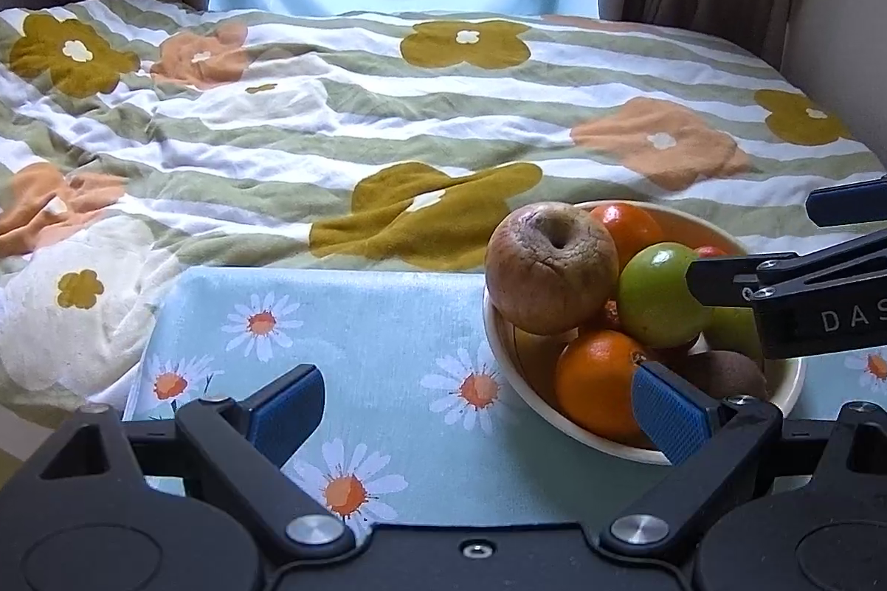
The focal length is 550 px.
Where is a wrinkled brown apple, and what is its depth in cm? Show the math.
Pixel: (550, 259)
Endpoints: (485, 268), (618, 268)
Apparent size = 618 - 485 = 133 px
Physical size ~ 6.8 cm
Depth = focal length * physical size / apparent size = 550 * 6.8 / 133 = 28.1 cm
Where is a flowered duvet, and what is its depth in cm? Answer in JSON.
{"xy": [94, 149], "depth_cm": 79.6}
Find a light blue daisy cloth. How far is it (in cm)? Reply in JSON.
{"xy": [422, 436], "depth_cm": 28.2}
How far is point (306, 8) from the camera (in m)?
1.443
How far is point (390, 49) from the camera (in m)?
1.050
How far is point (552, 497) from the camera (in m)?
0.258
